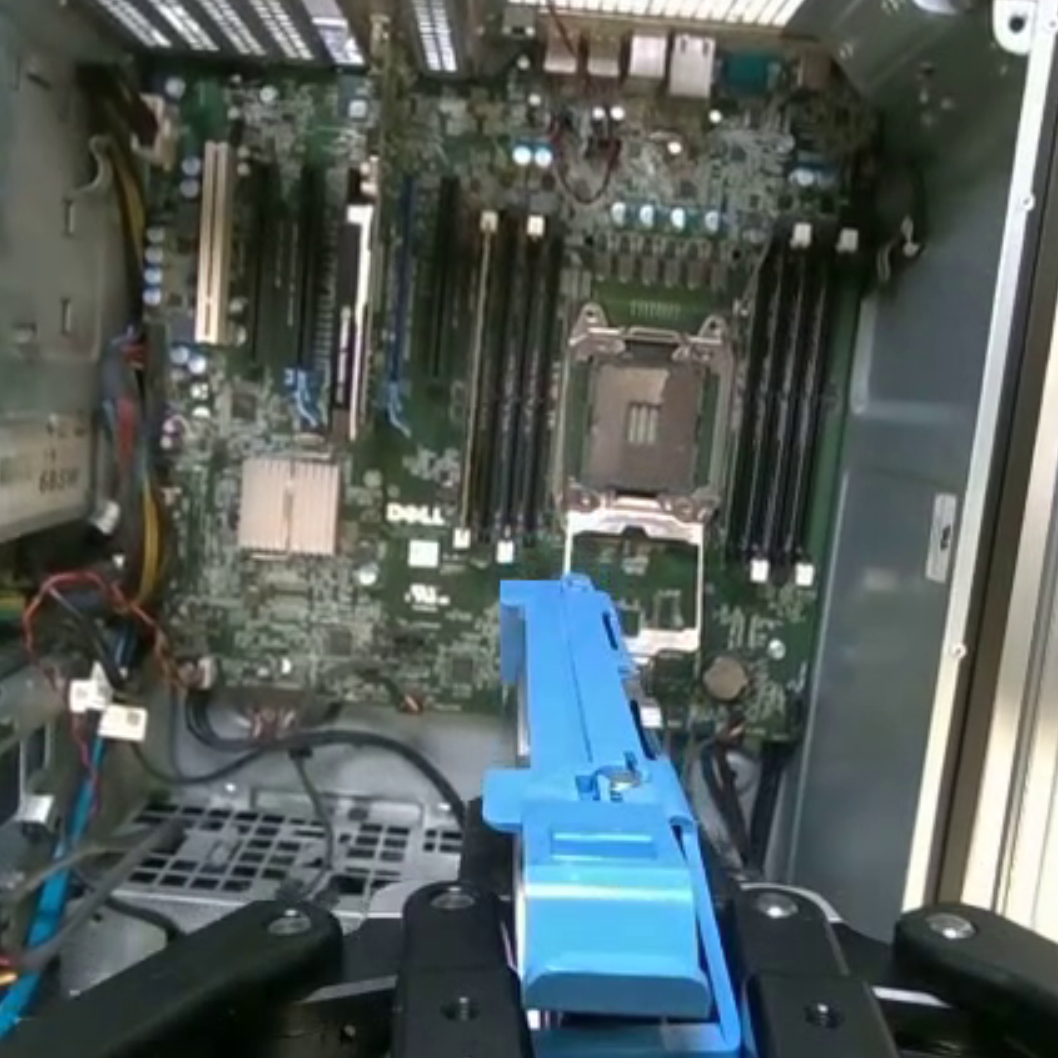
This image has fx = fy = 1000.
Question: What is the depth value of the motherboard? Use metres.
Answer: 0.451

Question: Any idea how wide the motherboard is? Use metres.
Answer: 0.309

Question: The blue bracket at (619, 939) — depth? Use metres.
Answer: 0.103

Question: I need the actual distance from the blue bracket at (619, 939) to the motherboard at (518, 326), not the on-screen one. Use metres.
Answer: 0.374

